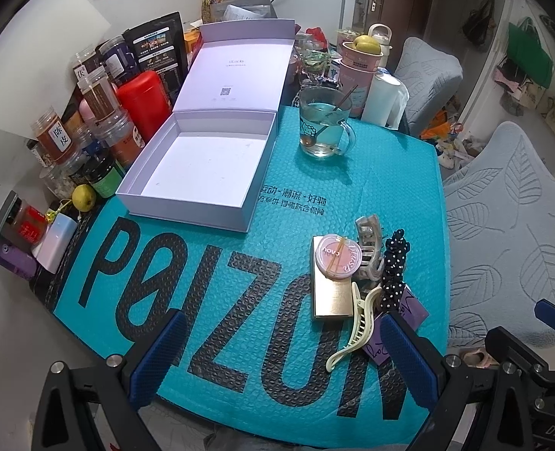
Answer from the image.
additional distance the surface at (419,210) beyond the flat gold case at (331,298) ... 10 centimeters
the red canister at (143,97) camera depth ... 36 centimeters
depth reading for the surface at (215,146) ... 42 centimeters
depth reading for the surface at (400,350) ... 8 centimeters
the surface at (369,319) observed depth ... 23 centimeters
